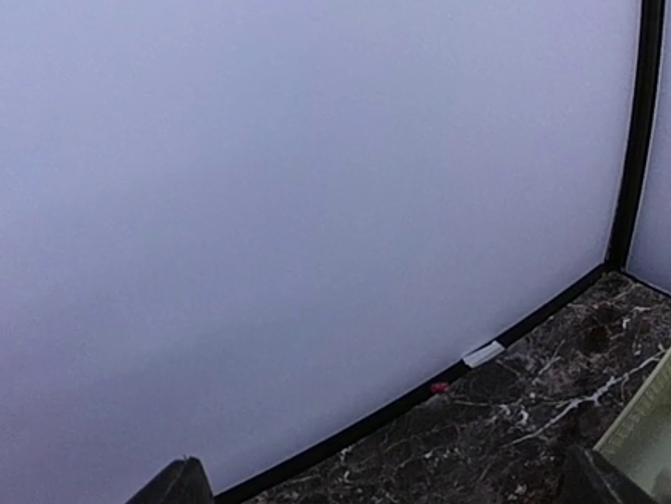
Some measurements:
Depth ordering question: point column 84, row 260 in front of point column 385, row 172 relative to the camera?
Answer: yes
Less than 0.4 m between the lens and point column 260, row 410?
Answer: no
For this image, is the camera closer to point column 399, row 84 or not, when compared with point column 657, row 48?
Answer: yes
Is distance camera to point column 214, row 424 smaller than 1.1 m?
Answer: yes
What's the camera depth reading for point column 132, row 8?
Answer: It's about 0.319 m away.
